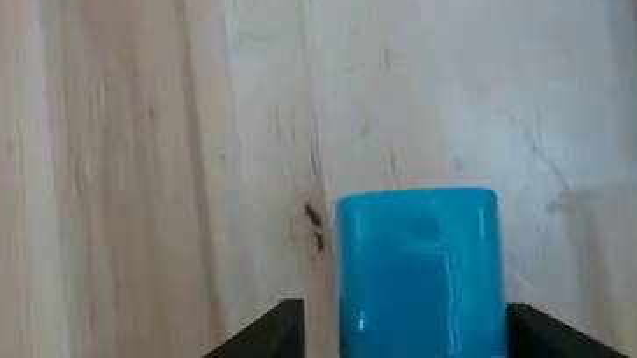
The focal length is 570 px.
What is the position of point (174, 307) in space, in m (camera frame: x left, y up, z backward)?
(0.034, -0.030, -0.134)

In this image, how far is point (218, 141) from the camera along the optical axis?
0.139 metres

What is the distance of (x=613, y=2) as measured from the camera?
0.430 feet

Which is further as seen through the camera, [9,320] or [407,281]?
[9,320]

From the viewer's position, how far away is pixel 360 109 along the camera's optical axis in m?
0.136

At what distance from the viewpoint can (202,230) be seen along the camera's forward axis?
136 mm

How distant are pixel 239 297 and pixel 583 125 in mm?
88

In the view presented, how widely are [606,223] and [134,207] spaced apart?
10.9 cm

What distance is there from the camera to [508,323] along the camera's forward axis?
0.097 metres

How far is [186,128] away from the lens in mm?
141

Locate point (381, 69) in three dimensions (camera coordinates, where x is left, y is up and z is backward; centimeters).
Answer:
(-1.5, 2.5, -13.6)

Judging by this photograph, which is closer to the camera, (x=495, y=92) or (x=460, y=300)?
(x=460, y=300)

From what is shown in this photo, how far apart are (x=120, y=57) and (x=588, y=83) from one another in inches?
4.39

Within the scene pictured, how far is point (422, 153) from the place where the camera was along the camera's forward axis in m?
0.132

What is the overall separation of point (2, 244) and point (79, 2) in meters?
0.063

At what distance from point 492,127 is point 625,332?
0.054m

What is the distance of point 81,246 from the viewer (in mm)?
140

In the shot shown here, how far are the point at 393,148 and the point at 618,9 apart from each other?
0.060 m

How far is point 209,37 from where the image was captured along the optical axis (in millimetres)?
144

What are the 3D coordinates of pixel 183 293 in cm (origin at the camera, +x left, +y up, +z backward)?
(3.1, -2.7, -13.5)

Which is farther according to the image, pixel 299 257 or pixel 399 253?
pixel 299 257
